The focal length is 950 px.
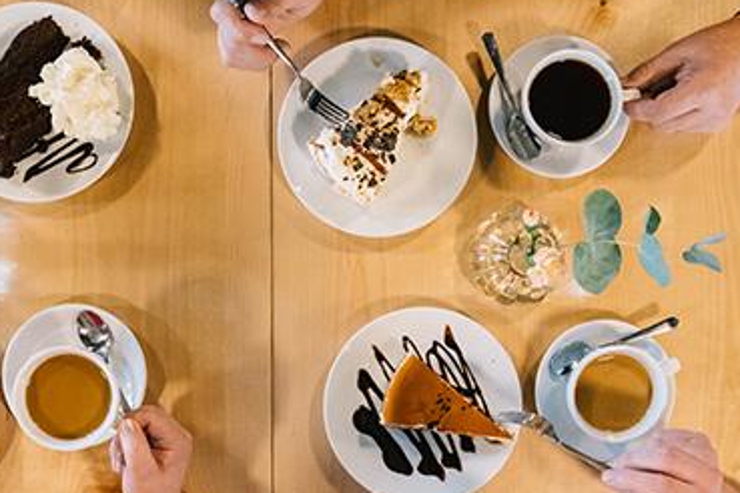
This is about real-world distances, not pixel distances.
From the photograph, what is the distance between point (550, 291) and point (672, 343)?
20cm

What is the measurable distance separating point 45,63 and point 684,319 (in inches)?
39.8

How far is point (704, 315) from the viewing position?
1.47 meters

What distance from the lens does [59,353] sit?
50.6 inches

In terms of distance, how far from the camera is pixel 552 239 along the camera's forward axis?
4.61 feet

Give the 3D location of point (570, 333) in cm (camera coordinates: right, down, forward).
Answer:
(28, 12, 140)

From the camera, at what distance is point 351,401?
4.54ft

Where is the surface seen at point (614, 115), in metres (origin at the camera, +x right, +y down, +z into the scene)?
(0.32, -0.18, 1.31)

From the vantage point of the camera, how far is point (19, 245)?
4.49 feet

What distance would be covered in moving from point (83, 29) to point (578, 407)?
91cm

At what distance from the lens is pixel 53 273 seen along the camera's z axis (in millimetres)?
1373

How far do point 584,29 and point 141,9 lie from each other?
67cm

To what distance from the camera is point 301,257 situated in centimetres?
141

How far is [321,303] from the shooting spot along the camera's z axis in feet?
4.63

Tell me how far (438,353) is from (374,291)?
0.13m

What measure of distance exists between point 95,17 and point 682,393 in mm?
1036

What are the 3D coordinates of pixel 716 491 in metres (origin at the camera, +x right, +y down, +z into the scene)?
(0.47, 0.33, 1.37)

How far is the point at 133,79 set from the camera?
4.57ft
